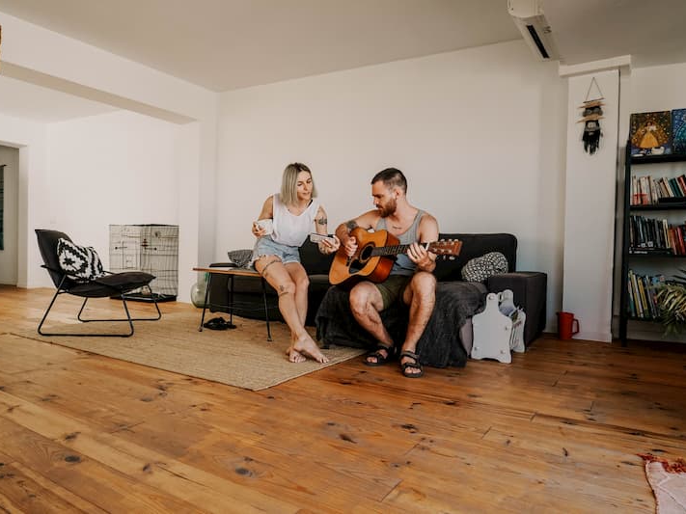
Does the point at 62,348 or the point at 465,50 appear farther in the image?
the point at 465,50

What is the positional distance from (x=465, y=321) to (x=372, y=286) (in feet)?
1.90

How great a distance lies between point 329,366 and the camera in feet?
9.26

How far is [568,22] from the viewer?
126 inches

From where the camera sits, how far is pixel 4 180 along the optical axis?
310 inches

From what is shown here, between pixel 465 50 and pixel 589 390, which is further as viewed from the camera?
pixel 465 50

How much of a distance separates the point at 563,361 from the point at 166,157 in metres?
5.16

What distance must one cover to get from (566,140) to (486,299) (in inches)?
73.1

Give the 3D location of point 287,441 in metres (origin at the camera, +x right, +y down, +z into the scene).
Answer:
(-0.20, 0.64, 1.72)

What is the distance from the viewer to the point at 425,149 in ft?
15.2

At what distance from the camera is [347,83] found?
16.6 feet

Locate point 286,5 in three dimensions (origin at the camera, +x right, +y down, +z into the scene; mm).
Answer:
(-430, -1894, 3699)

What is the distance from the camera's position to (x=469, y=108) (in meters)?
4.47

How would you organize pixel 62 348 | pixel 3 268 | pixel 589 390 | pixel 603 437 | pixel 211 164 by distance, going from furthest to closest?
pixel 3 268, pixel 211 164, pixel 62 348, pixel 589 390, pixel 603 437

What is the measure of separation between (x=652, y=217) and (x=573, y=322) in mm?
1070

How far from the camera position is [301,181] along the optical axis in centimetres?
307

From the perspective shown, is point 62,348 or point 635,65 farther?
point 635,65

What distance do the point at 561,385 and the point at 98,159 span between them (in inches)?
262

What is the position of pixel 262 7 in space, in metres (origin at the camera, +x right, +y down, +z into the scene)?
(-0.61, -1.90, 3.73)

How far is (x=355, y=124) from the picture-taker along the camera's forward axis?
5006mm

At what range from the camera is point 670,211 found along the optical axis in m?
4.00

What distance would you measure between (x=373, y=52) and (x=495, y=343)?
2941 millimetres

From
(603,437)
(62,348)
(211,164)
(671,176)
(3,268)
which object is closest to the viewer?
(603,437)
